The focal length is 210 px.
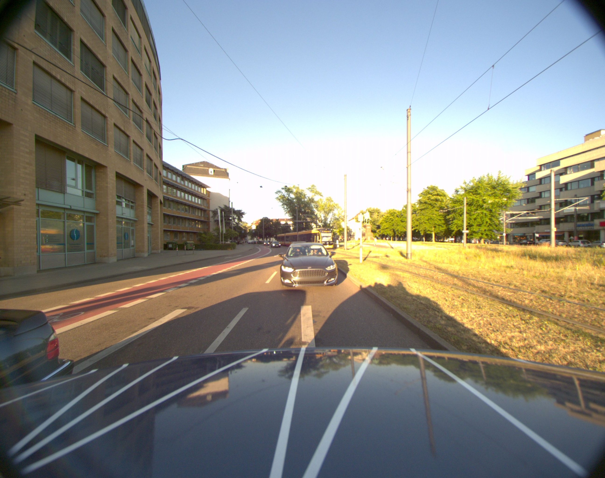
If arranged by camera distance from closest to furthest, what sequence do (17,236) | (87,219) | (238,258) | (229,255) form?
1. (17,236)
2. (87,219)
3. (238,258)
4. (229,255)

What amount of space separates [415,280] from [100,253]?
1973cm

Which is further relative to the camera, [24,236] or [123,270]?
[123,270]

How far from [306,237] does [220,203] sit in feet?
119

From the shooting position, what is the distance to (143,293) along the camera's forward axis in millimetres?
7356

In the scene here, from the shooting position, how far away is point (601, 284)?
781cm

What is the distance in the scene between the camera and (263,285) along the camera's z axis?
315 inches

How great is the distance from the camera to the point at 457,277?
9325 millimetres

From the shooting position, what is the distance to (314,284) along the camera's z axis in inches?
249

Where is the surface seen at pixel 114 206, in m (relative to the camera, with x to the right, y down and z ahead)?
(-13.91, -2.54, 15.58)

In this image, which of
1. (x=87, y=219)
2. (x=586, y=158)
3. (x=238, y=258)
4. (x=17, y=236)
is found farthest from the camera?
(x=586, y=158)

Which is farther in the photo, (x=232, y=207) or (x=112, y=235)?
(x=232, y=207)

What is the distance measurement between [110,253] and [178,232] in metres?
33.3

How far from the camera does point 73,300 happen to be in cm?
675

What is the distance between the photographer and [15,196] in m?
9.51

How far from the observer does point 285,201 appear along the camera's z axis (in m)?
66.2

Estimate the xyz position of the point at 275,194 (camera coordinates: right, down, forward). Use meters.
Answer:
(-9.07, -14.86, 67.33)

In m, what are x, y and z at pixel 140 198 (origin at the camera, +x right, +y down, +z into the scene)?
(-15.40, -4.06, 20.10)

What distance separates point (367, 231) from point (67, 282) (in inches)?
2940

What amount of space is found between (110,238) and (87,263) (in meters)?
2.01

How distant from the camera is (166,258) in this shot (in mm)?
19589

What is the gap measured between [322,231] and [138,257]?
23.3m

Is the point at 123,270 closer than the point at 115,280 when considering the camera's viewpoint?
No
